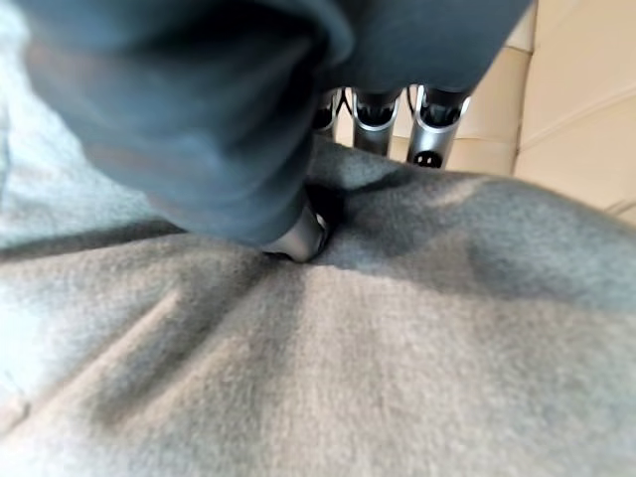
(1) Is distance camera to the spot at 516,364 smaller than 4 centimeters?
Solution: Nope.
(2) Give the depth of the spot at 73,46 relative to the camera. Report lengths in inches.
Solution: 1.6
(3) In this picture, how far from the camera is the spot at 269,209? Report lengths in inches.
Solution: 2.9
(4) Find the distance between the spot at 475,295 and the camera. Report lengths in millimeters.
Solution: 89
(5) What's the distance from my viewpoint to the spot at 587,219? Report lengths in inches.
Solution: 3.2
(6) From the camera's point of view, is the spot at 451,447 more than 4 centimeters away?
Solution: Yep.
